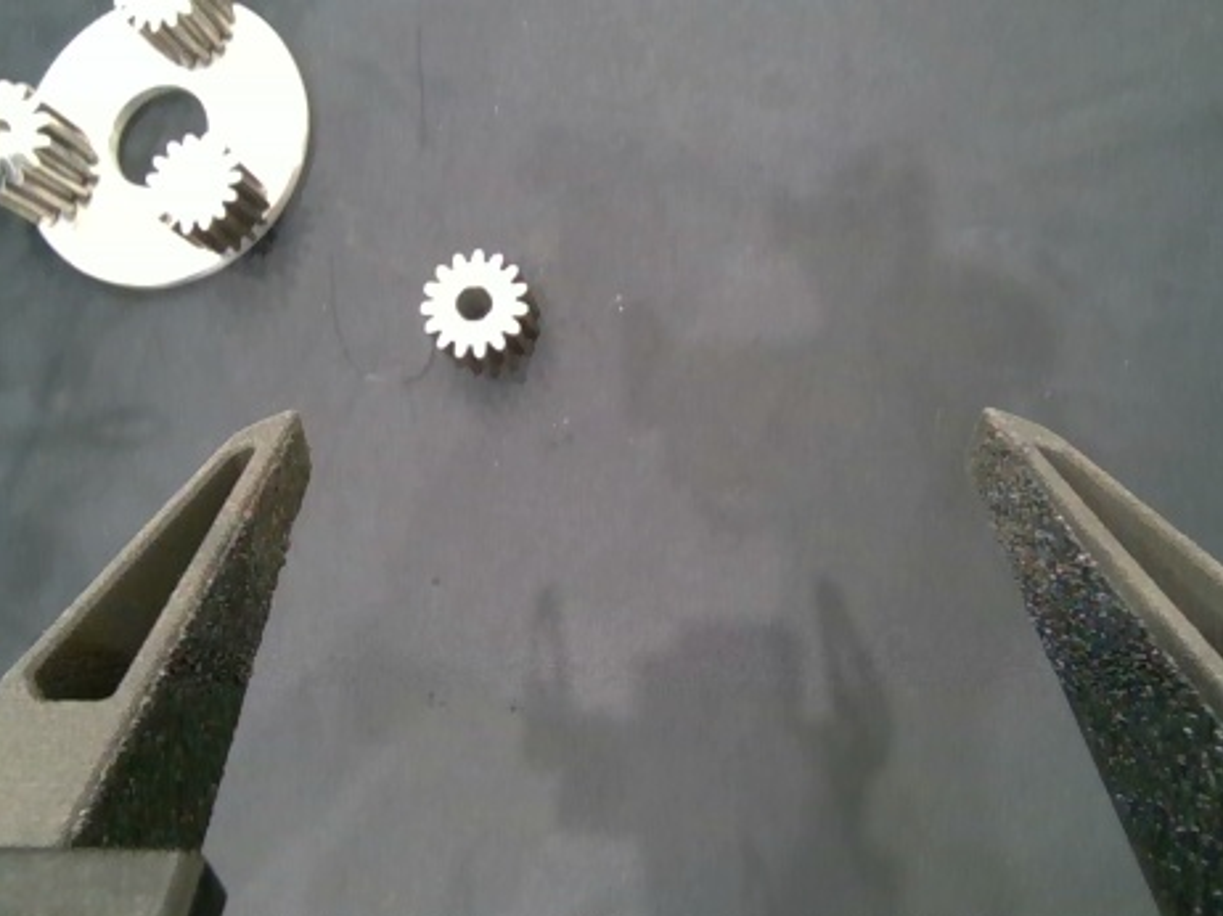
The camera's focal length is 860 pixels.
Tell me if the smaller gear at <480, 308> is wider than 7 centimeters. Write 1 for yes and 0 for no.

0

